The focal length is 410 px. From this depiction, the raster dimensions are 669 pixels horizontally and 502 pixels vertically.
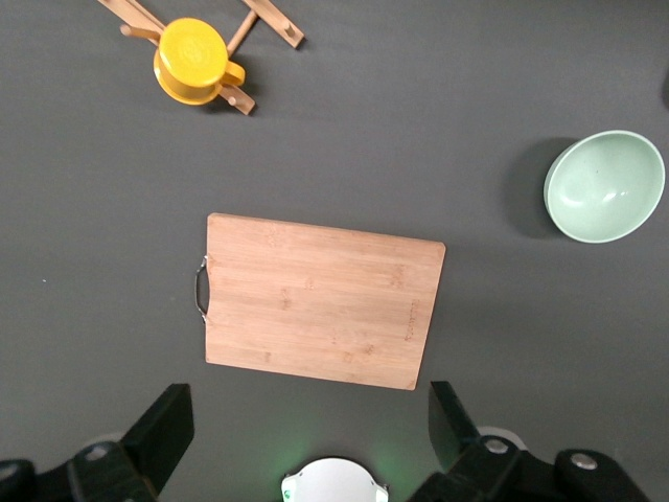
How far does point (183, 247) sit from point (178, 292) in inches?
2.86

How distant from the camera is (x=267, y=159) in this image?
0.54 meters

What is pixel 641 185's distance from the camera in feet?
1.63

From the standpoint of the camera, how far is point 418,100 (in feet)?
1.68

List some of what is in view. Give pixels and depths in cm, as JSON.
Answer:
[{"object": "yellow cup", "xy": [192, 60], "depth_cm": 41.2}, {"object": "board", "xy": [318, 301], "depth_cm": 58.8}, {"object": "bowl", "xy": [606, 186], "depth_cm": 51.9}]

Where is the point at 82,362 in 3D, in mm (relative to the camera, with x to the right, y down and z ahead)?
(-417, 175, 655)

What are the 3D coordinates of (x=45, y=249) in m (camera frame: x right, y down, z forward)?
(-0.435, -0.009, 0.598)

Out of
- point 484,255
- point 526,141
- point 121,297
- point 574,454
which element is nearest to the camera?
point 574,454

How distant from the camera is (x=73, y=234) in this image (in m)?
0.59

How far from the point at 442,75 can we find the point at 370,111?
9.8cm

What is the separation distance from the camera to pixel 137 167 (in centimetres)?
55.4

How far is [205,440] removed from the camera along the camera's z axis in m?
0.69

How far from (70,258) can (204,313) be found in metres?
0.21

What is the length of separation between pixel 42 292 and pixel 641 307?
0.90 metres

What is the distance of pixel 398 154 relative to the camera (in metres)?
0.53

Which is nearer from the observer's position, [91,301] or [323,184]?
[323,184]

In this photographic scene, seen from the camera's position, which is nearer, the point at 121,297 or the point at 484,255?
the point at 484,255

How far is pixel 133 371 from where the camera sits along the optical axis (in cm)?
65.6
